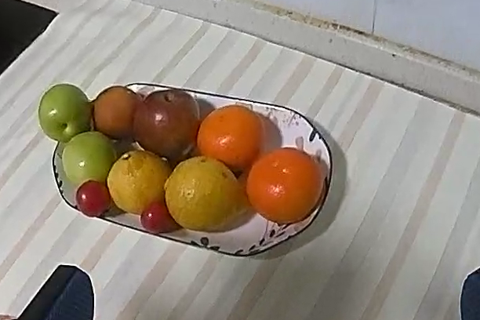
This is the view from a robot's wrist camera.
The orange at [285, 179] is approximately 60 millimetres in width.
Looking through the camera, the orange at [285, 179] is about 370 millimetres away.
The oval patterned ceramic plate appears at a camera distance of 394 millimetres.
